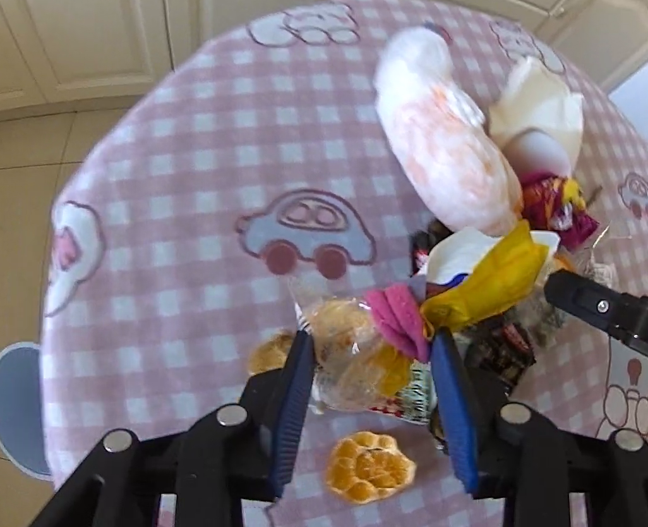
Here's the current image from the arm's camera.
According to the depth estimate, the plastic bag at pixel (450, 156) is 15.7 cm from the camera.
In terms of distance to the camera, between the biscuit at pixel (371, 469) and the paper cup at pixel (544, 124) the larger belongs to the paper cup.
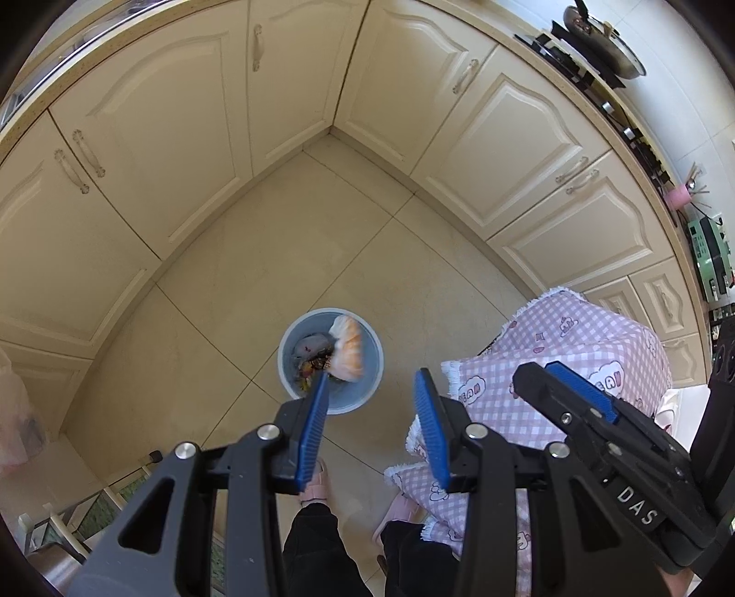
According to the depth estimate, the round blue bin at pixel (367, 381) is 68.3 cm from the camera.
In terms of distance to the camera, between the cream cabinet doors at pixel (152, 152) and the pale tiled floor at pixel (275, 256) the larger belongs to the pale tiled floor.
